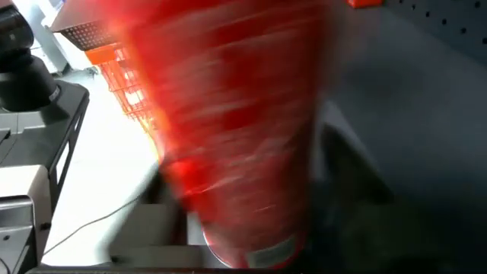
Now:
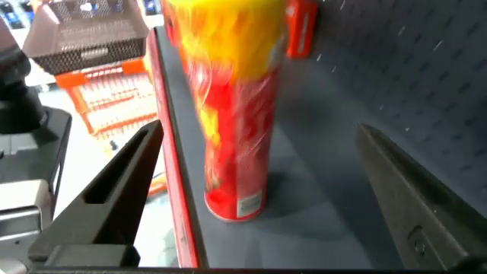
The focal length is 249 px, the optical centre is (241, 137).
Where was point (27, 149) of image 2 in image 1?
[34, 128]
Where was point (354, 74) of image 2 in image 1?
[475, 13]
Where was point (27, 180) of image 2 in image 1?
[26, 165]
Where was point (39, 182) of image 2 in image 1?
[38, 168]
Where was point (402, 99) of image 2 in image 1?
out of view
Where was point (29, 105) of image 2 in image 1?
[34, 78]
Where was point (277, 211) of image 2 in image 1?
[326, 252]
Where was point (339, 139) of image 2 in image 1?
[442, 125]
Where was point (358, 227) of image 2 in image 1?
out of view
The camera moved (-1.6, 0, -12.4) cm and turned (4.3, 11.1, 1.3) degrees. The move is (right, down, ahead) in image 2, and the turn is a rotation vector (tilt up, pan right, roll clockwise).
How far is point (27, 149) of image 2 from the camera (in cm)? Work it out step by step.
In image 1: (34, 128)
Lens distortion: small
Corrected for the turn = (34, 128) rotated by (-4.3, -11.1, -1.3) degrees = (-65, 153)
Disparity in x = -65 - 27 = -92 px
Pixels from centre = -65 - 241 = -306 px
Depth = (focal length × move right - pixels from centre × move ahead) / disparity = (249 × (-1.6) - (-306) × (-12.4)) / (-92) = (-398.4 - 3794.4) / (-92) = -4192.8 / (-92) = 45.6 cm
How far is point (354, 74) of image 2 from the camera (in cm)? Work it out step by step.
In image 1: (475, 13)
Lens distortion: small
Corrected for the turn = (475, 13) rotated by (-4.3, -11.1, -1.3) degrees = (390, 47)
Disparity in x = 390 - 354 = 36 px
Pixels from centre = 390 - 241 = 149 px
Depth = (focal length × move right - pixels from centre × move ahead) / disparity = (249 × (-1.6) - 149 × (-12.4)) / 36 = (-398.4 - (-1847.6)) / 36 = 1449.2 / 36 = 40.3 cm
